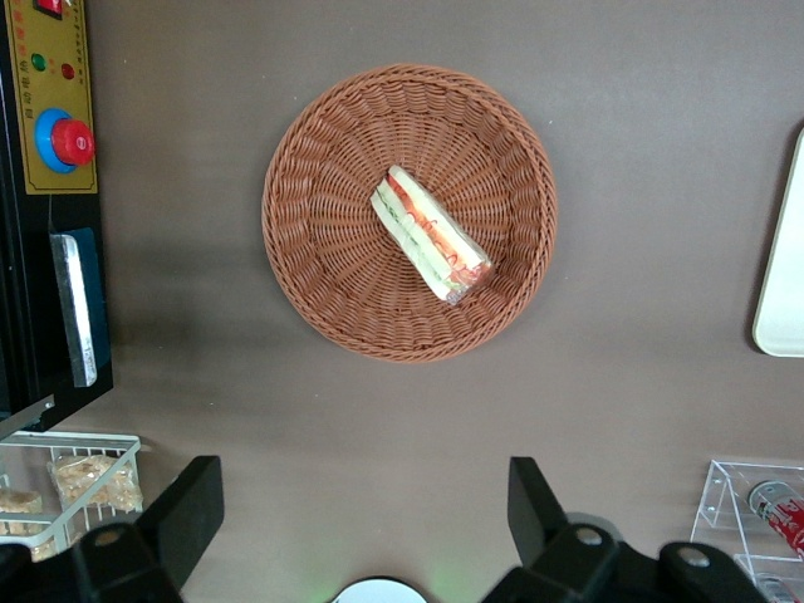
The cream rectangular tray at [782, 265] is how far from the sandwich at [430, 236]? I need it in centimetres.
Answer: 39.3 centimetres.
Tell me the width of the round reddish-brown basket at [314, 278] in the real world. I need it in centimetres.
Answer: 29.2 centimetres.
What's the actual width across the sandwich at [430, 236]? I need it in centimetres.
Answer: 5.3 centimetres.
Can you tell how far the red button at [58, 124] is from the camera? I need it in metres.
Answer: 0.451 metres.
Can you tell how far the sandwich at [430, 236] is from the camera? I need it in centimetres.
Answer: 44.5 centimetres.
